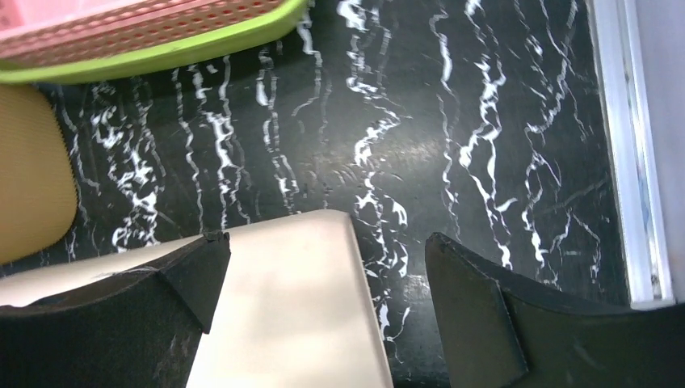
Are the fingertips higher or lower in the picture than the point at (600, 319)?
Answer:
Higher
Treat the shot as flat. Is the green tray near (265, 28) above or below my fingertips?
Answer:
Above
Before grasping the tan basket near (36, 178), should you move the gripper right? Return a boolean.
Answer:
False
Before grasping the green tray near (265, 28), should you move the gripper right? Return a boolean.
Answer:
False
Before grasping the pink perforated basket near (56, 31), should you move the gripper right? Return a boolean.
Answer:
False
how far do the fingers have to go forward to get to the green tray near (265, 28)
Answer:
23.5 cm
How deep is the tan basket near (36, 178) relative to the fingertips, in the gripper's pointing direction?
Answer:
16.1 cm
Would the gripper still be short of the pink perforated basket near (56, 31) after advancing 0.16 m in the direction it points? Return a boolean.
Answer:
True
